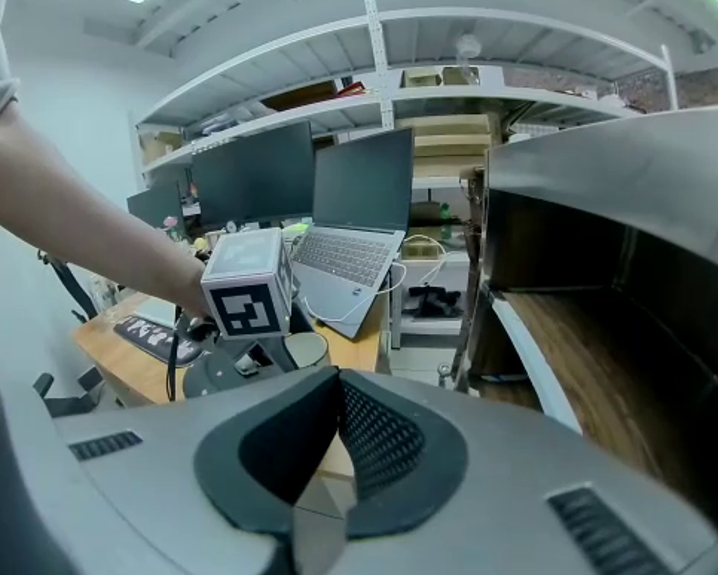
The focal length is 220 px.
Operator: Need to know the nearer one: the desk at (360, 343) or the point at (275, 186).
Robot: the desk at (360, 343)
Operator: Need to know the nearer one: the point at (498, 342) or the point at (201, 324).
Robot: the point at (201, 324)
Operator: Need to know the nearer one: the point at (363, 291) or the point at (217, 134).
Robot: the point at (363, 291)
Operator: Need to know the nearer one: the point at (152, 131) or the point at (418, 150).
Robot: the point at (418, 150)
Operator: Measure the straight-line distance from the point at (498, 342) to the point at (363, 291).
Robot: 0.416m
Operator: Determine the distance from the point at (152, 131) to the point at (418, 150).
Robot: 2.128m
